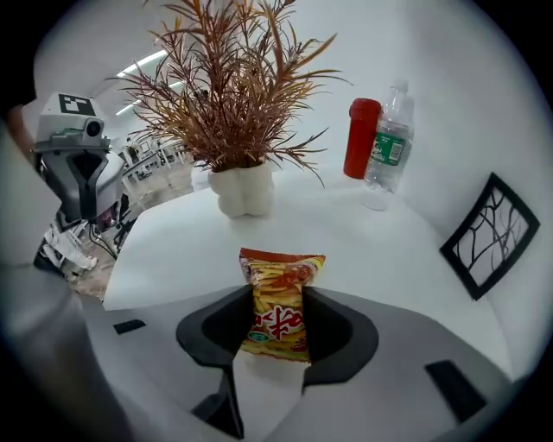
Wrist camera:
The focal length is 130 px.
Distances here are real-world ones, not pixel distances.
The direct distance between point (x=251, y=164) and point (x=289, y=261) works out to 12.4 cm.
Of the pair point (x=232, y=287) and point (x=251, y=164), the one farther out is point (x=251, y=164).
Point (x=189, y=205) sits 25.0 cm from the camera.
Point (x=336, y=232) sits 17.3 cm from the camera.
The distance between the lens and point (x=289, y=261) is 10.6 cm.
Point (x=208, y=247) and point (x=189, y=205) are 14.3 cm apart.
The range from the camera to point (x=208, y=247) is 16.9 cm.
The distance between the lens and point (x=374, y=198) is 22.6 cm.
